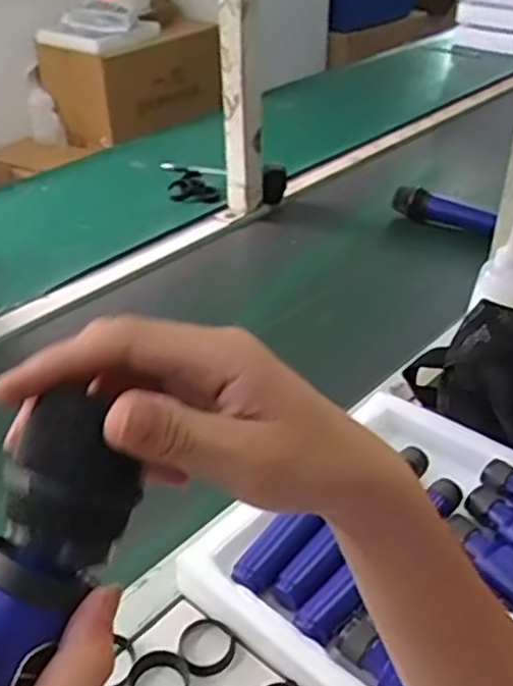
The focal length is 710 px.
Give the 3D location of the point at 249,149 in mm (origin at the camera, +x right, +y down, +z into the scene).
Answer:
(-10, -292, 1115)

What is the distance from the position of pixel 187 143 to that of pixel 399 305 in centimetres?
58.9

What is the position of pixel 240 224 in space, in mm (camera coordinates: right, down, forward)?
(-24, -181, 1125)

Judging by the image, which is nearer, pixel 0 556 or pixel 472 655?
pixel 0 556

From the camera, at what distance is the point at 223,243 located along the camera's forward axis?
3.597 ft

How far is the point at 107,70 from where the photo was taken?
264.4 centimetres

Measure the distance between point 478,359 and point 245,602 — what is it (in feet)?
1.196

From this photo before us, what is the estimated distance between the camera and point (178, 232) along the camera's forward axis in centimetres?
109.2

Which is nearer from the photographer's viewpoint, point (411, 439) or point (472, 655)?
point (472, 655)

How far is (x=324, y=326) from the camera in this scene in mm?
1051

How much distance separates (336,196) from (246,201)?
0.224 m

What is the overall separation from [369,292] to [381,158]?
485 millimetres

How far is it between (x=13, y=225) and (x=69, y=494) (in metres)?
1.013

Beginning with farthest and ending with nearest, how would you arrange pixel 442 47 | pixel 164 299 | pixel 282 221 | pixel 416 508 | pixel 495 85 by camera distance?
1. pixel 442 47
2. pixel 495 85
3. pixel 282 221
4. pixel 164 299
5. pixel 416 508

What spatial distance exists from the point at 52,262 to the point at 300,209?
413 mm

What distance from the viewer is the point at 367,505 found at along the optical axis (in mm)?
286

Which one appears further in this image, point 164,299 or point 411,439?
point 164,299

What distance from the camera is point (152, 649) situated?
0.519 m

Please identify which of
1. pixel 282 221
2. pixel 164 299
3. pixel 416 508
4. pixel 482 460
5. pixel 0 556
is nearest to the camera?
pixel 0 556

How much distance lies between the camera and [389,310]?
1.008 metres

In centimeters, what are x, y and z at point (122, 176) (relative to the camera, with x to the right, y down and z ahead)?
(-24.0, -29.5, 131.1)

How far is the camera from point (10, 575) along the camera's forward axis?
236mm

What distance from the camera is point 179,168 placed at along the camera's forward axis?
1280 millimetres
